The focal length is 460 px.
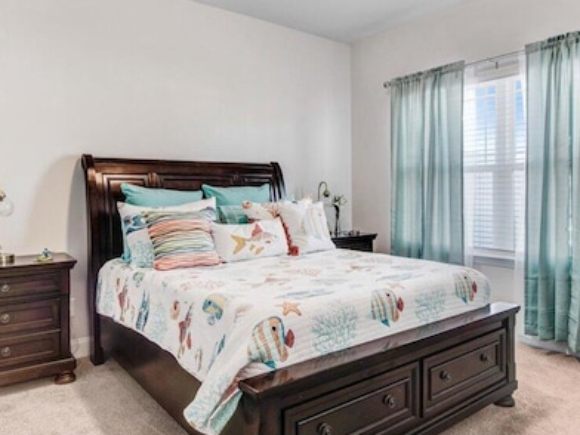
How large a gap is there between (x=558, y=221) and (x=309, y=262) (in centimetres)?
175

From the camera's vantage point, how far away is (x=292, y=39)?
14.6 feet

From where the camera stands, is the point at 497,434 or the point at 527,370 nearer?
the point at 497,434

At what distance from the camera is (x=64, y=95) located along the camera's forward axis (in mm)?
3279

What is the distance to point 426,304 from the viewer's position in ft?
7.23

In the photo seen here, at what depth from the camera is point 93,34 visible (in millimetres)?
3384

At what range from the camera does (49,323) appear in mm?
2858

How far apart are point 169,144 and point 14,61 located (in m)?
1.16

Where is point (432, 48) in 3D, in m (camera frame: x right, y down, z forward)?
(1.27, -1.51, 4.01)

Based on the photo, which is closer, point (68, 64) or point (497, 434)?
point (497, 434)

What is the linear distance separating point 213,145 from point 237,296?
2259 millimetres

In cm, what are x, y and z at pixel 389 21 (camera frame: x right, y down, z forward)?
(93, -183, 420)

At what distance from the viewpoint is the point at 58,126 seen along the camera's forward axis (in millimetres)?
3265

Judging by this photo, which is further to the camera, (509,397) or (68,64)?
(68,64)

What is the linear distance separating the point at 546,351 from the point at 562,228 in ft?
2.93

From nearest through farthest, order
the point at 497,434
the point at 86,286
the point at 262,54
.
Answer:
the point at 497,434 < the point at 86,286 < the point at 262,54

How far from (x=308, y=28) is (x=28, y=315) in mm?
3372

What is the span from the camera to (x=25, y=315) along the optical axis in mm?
2788

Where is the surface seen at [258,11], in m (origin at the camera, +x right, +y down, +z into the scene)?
(-0.27, -1.80, 3.98)

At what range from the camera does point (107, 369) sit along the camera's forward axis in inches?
123

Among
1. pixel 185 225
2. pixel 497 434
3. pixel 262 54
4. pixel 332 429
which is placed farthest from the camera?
pixel 262 54

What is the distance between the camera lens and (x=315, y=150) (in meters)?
4.62

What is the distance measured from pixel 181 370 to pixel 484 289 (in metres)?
1.64
